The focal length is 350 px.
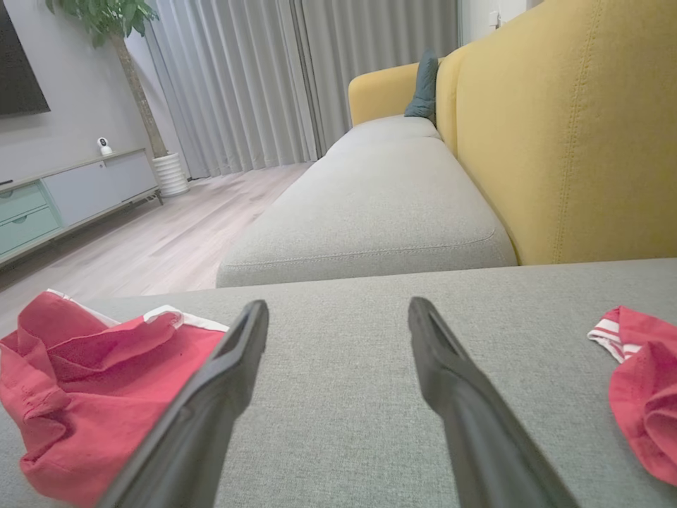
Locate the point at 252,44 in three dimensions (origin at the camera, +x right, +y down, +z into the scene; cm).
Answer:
(-83.5, -202.2, 347.9)

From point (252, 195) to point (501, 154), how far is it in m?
2.310

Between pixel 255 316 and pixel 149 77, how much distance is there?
4433 mm

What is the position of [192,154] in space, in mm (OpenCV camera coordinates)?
(-1667, -1137, 4042)

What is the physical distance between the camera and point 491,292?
34.8 centimetres

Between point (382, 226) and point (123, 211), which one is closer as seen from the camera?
point (382, 226)

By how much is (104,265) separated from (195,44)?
2.738m

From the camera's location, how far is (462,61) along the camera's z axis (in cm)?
137.4

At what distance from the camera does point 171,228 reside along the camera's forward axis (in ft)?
7.582

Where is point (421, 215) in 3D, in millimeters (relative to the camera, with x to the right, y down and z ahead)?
(152, -70, 648)

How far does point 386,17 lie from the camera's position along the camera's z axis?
323.3cm

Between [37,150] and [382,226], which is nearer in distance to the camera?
[382,226]

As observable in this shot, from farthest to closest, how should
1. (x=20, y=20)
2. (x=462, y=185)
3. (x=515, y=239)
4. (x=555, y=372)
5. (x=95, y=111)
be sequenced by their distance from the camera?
1. (x=95, y=111)
2. (x=20, y=20)
3. (x=462, y=185)
4. (x=515, y=239)
5. (x=555, y=372)

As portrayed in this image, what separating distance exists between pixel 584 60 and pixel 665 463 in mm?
434

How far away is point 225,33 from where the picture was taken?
11.418ft

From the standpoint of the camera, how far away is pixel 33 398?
0.191 m

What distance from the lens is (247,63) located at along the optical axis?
3.560m

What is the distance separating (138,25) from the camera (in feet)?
9.429

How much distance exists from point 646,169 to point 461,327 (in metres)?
0.337

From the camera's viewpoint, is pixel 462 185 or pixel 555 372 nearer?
pixel 555 372

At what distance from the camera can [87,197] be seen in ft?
7.771

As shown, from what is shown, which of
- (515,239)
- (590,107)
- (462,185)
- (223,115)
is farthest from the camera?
(223,115)
